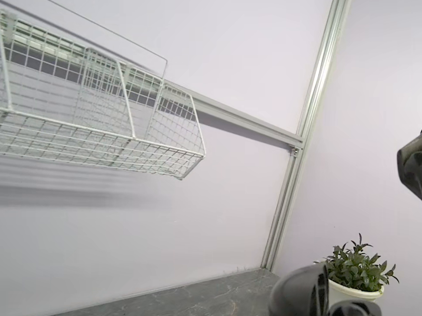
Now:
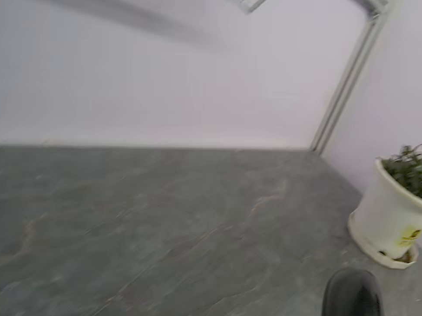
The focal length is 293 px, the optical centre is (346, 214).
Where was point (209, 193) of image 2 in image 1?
out of view
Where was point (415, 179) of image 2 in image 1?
[347, 273]
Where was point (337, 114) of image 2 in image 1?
[280, 232]
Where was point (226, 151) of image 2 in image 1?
[175, 290]
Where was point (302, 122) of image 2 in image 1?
[248, 246]
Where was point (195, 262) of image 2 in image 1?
out of view
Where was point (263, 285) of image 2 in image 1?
out of view
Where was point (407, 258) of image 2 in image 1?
out of view
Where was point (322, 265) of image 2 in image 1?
out of view
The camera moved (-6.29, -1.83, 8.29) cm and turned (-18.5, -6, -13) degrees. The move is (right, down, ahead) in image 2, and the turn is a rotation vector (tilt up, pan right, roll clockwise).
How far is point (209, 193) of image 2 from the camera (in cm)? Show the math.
In image 1: out of view, so can't triangulate
Estimated depth ≈ 47.7 cm
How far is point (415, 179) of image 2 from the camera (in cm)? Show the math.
In image 1: (347, 273)
Lens distortion: small
Corrected for the turn = (347, 273) rotated by (18.5, 6, 13) degrees = (375, 180)
Shift in x = 375 - 415 = -40 px
Pixels from centre = 375 - 346 = 29 px
Depth = (focal length · move right - pixels from centre · move ahead) / shift = (293 · (-6.29) - 29 · 8.29) / (-40) = (-1842.97 - 240.41) / (-40) = -2083.38 / (-40) = 52.1 cm
